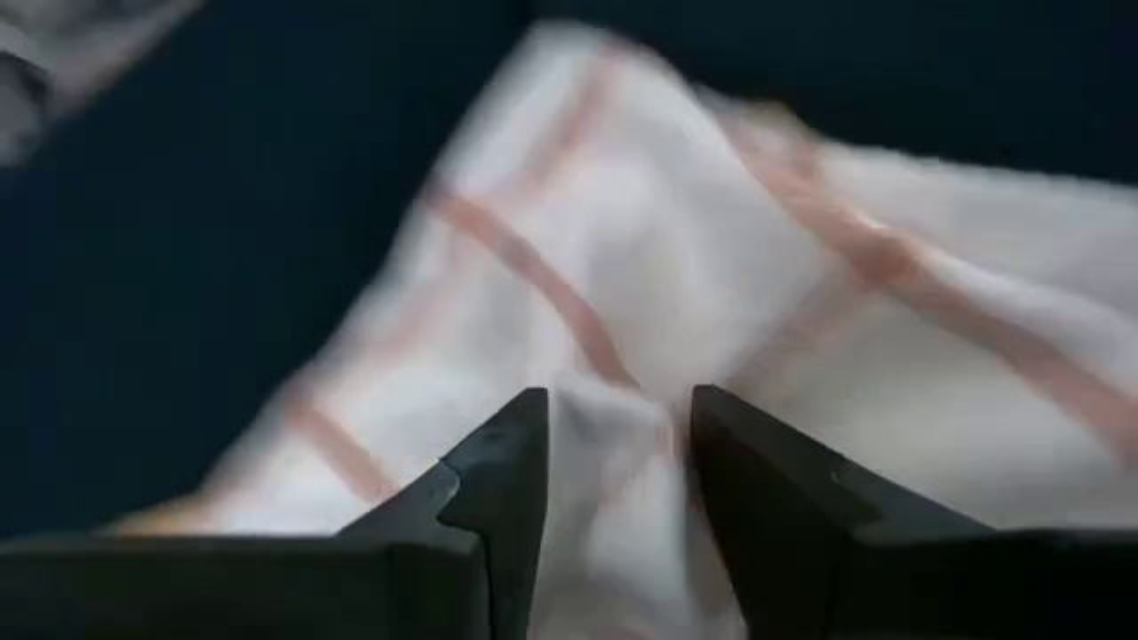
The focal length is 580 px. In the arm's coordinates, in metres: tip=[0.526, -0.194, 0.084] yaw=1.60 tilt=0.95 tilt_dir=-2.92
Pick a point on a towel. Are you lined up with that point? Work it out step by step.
Towel: at (612, 418)
Where the gripper would land if lowered vertically: (621, 418)
Gap right in the image ≈ -0.001 m
Gap up in the image ≈ -0.002 m
Image right, in the arm's axes = (cos(yaw), sin(yaw)) = (cos(1.60), sin(1.60)) = (-0.029, 1.000)
Image up, in the arm's axes = (-sin(yaw), cos(yaw)) = (-1.000, -0.029)
Move = gap right × image right + gap up × image up = -0.001 × (-0.029, 1.000) + (-0.002) × (-1.000, -0.029) = (0.002, -0.001) m
Target = tip + move = (0.526, -0.194) + (0.002, -0.001) = (0.528, -0.195) m
Distance to move = √(0.002² + (-0.001)²) = 0.002 m
Lined up (within 0.02 m)? 0.002 < 0.02, so yes
